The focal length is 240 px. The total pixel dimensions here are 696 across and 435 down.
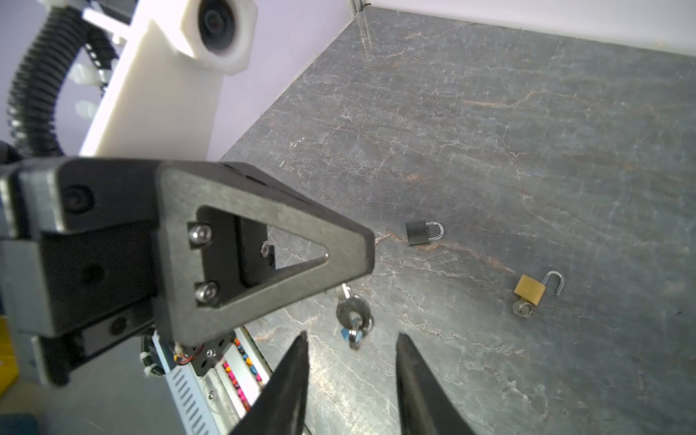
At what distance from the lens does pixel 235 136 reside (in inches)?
23.83

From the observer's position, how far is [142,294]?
93mm

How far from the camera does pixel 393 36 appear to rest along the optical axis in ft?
1.90

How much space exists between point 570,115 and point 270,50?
2.023 feet

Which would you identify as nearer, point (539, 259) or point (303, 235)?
point (303, 235)

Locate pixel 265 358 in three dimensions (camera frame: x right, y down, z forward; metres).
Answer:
(-0.125, 0.201, 0.351)

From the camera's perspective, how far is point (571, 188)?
324mm

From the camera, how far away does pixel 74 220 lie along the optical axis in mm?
69

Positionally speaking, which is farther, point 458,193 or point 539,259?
point 458,193

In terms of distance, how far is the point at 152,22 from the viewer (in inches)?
3.40

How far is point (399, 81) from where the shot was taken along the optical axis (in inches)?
20.02

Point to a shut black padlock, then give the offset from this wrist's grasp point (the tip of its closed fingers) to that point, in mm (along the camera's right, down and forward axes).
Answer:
[421,233], offset (101, -19, 252)

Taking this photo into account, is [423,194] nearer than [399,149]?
Yes

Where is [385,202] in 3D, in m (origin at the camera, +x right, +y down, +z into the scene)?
(0.055, -0.011, 0.399)

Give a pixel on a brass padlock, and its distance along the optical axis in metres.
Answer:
(529,289), 0.283 metres

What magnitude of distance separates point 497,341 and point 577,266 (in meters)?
0.13

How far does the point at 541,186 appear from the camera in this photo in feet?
1.10

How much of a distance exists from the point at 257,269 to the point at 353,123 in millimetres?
428

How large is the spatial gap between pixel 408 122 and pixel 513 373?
0.38 meters
